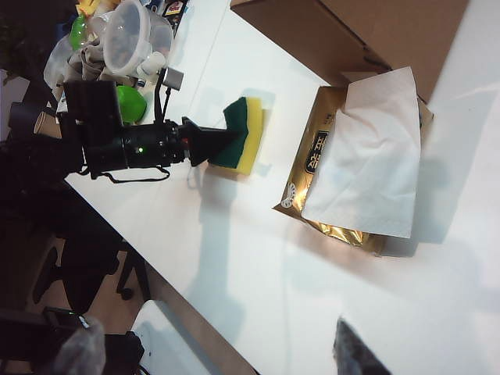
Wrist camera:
The side of the gripper that the cardboard box at x=337, y=37 is on is the right.
According to the wrist camera, the cardboard box at x=337, y=37 sits relative to the claw's center line at 3.9 cm up.
Only counting the approach direction, the cardboard box at x=337, y=37 is forward of the fingertip plane by 21.4 cm.
The gap from the gripper tips to the sponge at x=244, y=113 is around 42.7 cm.
